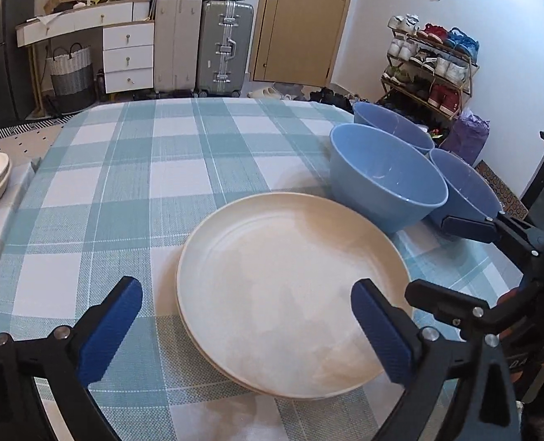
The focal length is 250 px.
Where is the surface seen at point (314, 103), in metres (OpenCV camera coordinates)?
(0.150, -0.389, 0.776)

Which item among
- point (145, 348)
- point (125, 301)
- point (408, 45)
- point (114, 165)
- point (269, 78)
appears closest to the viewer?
point (125, 301)

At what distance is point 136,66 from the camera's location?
1589mm

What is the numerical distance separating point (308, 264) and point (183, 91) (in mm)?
2220

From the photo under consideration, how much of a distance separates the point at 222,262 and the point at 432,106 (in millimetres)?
2321

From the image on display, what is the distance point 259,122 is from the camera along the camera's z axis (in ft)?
1.870

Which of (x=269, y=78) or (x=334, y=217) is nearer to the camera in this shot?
(x=334, y=217)

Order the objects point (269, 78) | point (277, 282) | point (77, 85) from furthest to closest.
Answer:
point (269, 78) → point (77, 85) → point (277, 282)

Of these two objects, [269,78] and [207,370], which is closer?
[207,370]

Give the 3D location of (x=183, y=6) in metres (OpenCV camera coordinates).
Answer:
(-0.649, -1.687, 1.358)

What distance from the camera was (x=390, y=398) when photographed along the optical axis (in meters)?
0.201

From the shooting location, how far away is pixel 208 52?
1763 mm

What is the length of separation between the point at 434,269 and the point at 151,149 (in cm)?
53.3

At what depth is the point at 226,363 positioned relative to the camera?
0.607ft

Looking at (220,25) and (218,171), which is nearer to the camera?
(218,171)

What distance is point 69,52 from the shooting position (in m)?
1.267

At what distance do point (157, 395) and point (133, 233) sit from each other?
19.5 centimetres

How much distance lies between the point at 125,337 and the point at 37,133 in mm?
2157

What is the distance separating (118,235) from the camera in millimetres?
270

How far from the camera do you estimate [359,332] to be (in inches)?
9.06

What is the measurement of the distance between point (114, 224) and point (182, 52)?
2.054 meters

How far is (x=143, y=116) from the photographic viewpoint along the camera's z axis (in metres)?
0.497

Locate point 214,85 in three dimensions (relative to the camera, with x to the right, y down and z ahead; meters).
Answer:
(-0.503, -1.227, 2.015)
